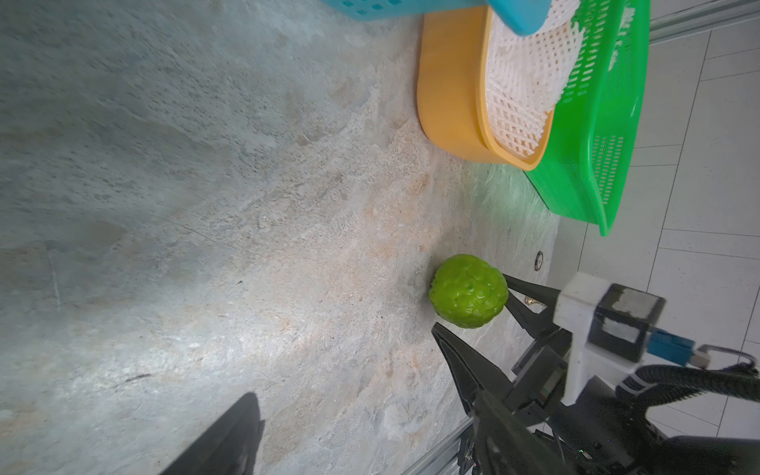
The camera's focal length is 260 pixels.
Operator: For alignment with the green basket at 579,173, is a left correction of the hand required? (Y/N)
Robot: N.
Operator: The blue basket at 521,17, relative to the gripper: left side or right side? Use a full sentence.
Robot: To grasp the blue basket at 521,17, the jaws have to slide right.
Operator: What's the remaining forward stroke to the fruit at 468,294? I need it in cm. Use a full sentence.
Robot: To be level with the fruit at 468,294, the gripper must still advance 14.2 cm.
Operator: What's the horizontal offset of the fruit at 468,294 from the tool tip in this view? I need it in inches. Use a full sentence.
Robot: With respect to the gripper tips, the lateral displacement of the fruit at 468,294 is 3.7 in right.
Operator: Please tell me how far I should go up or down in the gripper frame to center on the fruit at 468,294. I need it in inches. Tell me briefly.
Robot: Shift 2.4 in down.
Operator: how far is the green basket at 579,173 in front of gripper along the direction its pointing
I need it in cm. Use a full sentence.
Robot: Measured along the approach axis, the fingertips are short of the green basket at 579,173 by 25.1 cm.
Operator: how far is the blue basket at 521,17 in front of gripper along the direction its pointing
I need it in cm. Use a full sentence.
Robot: Along where the gripper points, the separation between its tips and the blue basket at 521,17 is 8.3 cm.
